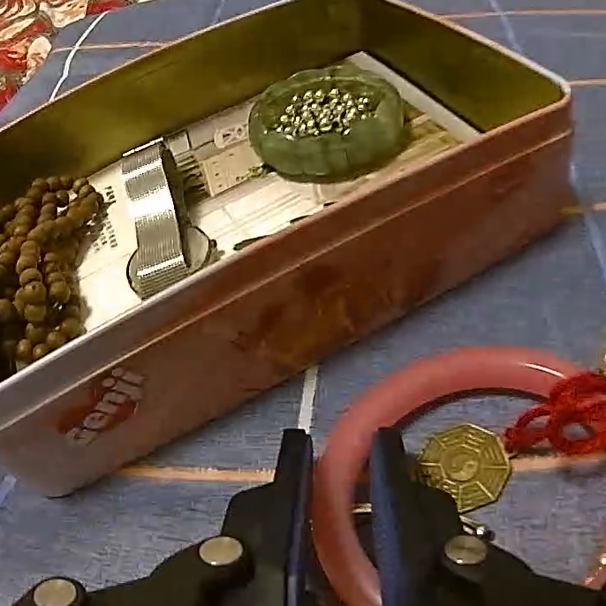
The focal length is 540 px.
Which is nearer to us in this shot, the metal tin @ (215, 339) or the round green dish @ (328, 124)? The metal tin.
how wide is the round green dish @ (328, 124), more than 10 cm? No.
